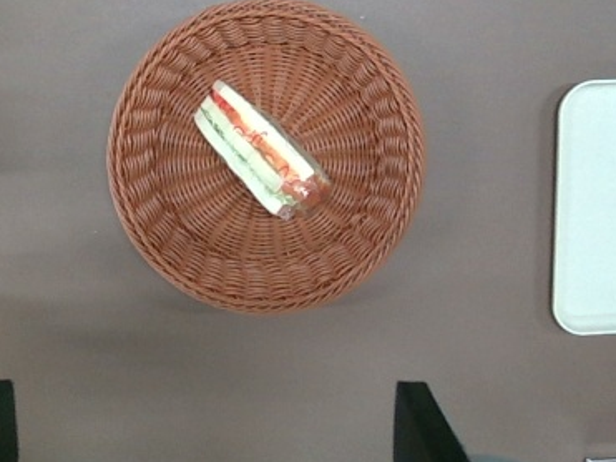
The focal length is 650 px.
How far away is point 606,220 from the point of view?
2.181ft

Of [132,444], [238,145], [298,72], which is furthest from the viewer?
[132,444]

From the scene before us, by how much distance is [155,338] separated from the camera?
0.649 metres

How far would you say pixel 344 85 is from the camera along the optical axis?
0.592 meters

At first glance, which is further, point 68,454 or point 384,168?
point 68,454

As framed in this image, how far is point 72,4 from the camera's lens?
571mm

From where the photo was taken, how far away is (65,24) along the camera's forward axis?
0.575 m

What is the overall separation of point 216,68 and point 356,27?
0.432ft

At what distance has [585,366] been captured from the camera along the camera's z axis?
0.702 metres

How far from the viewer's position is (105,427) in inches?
26.17

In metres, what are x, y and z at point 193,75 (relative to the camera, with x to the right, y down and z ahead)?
(-0.105, -0.142, 0.574)

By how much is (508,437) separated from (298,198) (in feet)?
1.228

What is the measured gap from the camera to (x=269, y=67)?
0.587 metres

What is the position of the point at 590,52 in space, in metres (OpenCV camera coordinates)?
(0.270, -0.173, 0.629)

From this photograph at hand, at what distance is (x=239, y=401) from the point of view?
0.670 metres

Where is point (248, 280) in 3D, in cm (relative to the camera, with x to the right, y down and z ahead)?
(-5.7, 4.5, 60.5)

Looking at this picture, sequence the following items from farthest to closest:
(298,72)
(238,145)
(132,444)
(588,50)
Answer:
(132,444) → (588,50) → (298,72) → (238,145)

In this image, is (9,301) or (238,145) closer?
(238,145)

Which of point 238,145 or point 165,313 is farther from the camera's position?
point 165,313

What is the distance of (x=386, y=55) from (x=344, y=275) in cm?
20.0

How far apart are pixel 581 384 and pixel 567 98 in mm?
299

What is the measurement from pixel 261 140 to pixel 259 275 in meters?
0.137

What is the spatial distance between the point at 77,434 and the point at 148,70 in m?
0.384
